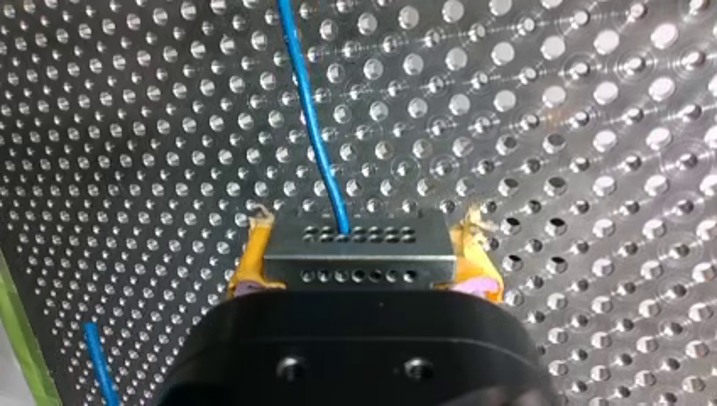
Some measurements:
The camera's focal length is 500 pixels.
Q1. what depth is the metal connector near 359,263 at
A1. about 11.5 cm

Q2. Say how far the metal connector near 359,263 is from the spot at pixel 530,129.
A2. about 14.5 cm

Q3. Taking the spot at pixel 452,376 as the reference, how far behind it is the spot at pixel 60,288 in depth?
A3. about 35.1 cm

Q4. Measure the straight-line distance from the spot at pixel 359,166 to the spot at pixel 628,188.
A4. about 12.7 cm

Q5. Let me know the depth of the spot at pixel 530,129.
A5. about 22.9 cm

